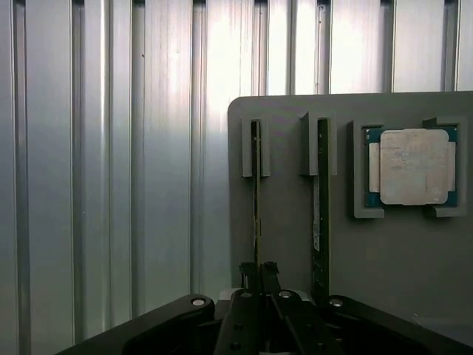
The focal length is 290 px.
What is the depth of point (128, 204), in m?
0.192
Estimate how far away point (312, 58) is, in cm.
18.5
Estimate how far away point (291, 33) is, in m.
0.186
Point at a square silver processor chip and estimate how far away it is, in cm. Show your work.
Location: (414, 164)
Edge pixels: (414, 129), (414, 204)
Size in the image = 204 − 129 = 75 px
Physical size ≈ 4.3 cm
Depth = focal length × physical size / size in the image = 290 × 4.3 / 75 = 16.6 cm
